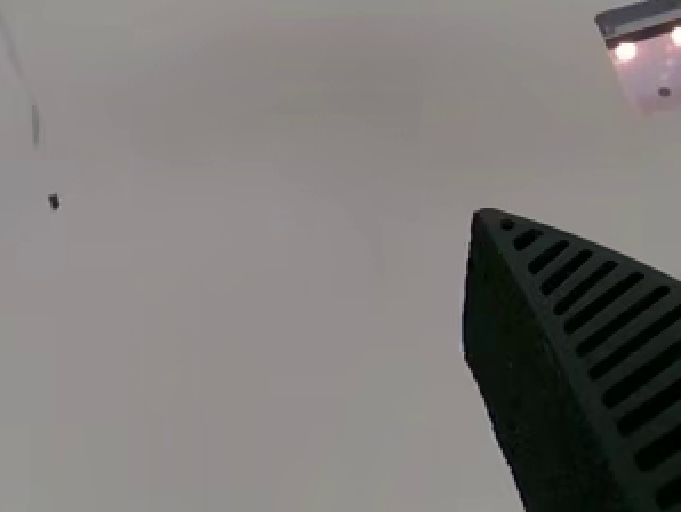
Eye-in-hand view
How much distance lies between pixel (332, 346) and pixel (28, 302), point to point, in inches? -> 4.5 in
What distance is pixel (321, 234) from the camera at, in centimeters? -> 33.9 cm
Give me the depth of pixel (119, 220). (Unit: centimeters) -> 33.7 cm
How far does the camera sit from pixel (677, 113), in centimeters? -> 36.2 cm
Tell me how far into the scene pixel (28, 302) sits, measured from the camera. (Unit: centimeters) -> 32.6 cm
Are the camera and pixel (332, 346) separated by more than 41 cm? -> No
